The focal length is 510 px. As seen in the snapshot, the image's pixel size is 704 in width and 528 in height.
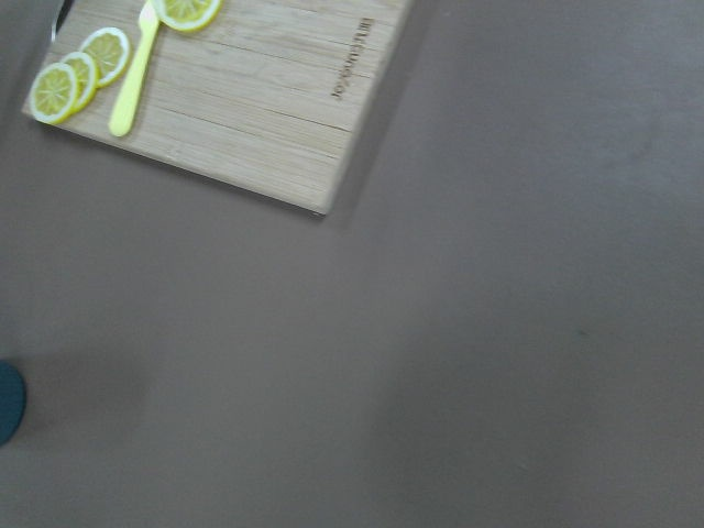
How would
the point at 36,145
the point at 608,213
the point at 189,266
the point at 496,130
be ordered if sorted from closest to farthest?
the point at 608,213, the point at 496,130, the point at 189,266, the point at 36,145

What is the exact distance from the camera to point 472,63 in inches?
15.24

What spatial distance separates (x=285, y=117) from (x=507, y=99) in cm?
17.0

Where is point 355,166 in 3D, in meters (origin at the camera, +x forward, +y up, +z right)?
(0.398, 0.075, 0.002)

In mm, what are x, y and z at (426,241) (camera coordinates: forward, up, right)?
(374, 15, 54)

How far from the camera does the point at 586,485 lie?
318 millimetres

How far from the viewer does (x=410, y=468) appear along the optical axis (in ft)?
1.14

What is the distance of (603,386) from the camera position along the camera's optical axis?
0.33 meters

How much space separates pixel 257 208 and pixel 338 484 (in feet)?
0.72

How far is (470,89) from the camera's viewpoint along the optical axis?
15.12 inches

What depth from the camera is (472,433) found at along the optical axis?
342 mm

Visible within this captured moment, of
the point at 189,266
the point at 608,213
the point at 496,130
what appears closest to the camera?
the point at 608,213

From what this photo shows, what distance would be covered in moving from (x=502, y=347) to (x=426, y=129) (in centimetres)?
17.1

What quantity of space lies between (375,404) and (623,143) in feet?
0.82

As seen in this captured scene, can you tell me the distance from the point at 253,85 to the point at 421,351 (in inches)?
9.96

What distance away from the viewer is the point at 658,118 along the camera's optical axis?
0.34m

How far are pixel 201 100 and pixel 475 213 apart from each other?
247mm

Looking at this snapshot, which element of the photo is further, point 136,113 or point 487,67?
point 136,113

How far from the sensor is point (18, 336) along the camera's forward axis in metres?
0.46

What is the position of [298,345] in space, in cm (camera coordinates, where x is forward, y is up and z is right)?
(38.6, -6.3, -4.2)

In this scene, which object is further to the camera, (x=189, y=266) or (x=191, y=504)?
(x=189, y=266)

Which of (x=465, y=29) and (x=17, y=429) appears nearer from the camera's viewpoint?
(x=465, y=29)

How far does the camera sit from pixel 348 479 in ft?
1.18
